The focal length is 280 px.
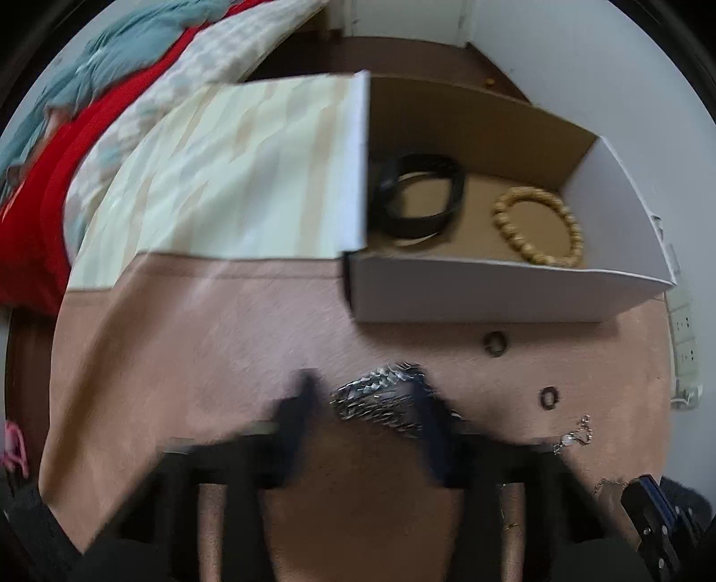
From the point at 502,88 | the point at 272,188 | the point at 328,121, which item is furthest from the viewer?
the point at 502,88

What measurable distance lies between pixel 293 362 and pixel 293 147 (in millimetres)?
144

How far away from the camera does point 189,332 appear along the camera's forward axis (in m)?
0.13

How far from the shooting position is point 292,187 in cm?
16.1

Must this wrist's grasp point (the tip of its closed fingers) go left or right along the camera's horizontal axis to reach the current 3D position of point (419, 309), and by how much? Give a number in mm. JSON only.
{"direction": "right", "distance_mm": 25}

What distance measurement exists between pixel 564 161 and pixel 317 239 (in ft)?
0.63

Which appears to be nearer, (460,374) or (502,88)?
(460,374)

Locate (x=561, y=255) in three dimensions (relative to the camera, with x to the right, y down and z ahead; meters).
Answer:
(0.140, -0.034, 0.152)

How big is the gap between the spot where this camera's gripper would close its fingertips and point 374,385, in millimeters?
9

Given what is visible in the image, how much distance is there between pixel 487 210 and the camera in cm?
16.1

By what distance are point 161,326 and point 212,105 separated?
0.25 meters

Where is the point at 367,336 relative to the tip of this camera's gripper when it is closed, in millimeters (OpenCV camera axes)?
(4, -19, 4)

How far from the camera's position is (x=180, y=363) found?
12.6cm

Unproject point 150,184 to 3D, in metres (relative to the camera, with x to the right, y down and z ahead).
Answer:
(-0.180, -0.103, 0.167)

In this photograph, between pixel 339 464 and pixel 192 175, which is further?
pixel 192 175

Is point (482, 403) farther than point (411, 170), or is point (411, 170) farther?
point (411, 170)

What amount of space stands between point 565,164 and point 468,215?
10.2 cm

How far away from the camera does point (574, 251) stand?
0.15m

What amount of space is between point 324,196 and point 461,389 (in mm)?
136

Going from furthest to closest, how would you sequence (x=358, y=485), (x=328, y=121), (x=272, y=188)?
(x=328, y=121) → (x=272, y=188) → (x=358, y=485)

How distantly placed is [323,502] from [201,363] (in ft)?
0.31

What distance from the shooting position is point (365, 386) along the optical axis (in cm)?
12.6

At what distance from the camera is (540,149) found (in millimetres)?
140

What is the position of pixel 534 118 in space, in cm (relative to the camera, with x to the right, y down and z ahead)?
(11.1, -11.8, 11.8)

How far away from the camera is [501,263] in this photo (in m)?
0.07

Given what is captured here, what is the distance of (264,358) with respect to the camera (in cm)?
13.0

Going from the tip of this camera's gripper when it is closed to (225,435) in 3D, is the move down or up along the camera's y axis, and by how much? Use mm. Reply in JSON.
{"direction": "down", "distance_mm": 32}
